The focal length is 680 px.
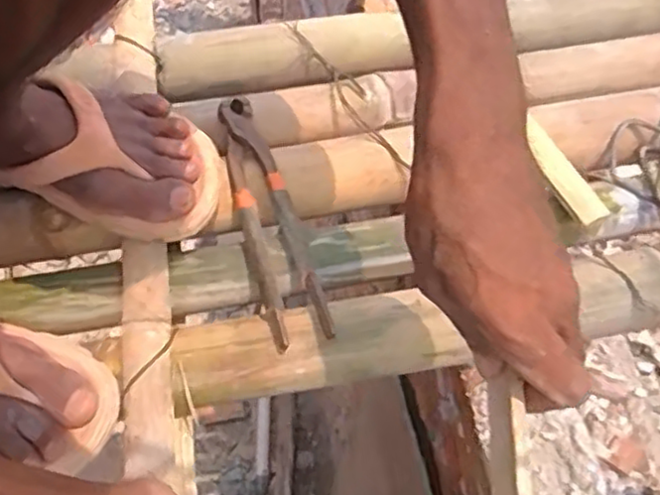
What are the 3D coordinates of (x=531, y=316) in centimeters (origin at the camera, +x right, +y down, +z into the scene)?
(8.7, 3.0, 30.6)

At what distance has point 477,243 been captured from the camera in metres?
0.306

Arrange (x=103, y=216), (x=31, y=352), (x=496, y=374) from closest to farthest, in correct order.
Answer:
(x=496, y=374) < (x=31, y=352) < (x=103, y=216)

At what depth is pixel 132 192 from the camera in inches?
19.49

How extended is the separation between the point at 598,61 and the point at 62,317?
518 mm

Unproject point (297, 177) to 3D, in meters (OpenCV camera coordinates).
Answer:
(-0.029, -0.061, 0.583)

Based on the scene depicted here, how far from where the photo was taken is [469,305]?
31.3cm

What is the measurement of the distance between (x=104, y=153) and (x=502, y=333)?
0.320m

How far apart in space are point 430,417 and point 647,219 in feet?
1.040

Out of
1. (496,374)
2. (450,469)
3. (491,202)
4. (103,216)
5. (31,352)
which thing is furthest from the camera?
(450,469)

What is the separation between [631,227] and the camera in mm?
571

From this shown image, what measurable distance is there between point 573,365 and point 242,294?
11.33 inches

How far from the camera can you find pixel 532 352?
308mm

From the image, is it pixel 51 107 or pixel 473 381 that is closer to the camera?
pixel 51 107

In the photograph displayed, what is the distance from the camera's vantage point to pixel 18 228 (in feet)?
1.743

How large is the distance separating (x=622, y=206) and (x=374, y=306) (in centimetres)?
21.6

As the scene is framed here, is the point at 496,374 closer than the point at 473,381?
Yes

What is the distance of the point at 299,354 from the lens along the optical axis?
1.644 feet

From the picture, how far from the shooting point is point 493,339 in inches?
12.33

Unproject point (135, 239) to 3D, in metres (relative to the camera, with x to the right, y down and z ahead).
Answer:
(-0.153, -0.006, 0.524)

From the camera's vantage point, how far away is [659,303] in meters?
0.512

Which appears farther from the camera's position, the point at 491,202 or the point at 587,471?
the point at 587,471

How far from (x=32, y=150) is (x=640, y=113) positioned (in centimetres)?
47.9
